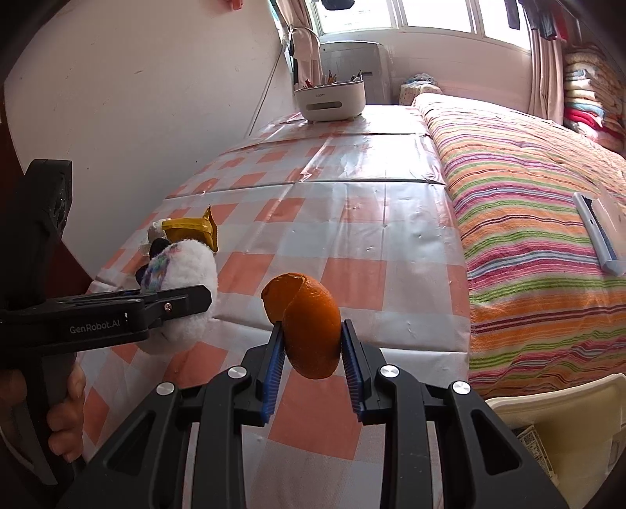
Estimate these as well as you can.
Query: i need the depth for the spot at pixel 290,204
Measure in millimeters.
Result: The distance between the lens and the spot at pixel 290,204 is 317 millimeters.
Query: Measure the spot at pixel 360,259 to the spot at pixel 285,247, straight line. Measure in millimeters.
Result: The distance of the spot at pixel 360,259 from the spot at pixel 285,247 is about 81 millimeters.
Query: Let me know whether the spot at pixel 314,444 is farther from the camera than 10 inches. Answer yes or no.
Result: no
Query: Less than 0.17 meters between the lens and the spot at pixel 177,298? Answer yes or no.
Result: yes
